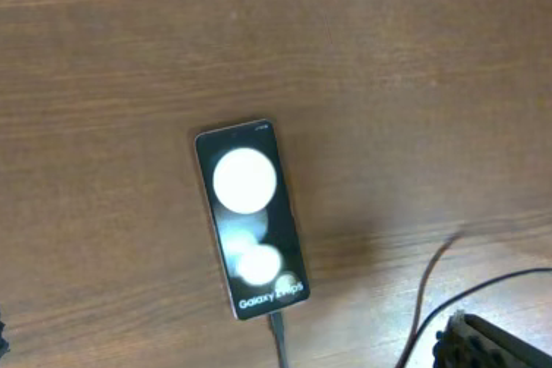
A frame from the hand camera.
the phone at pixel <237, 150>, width 6.9 cm, roughly.
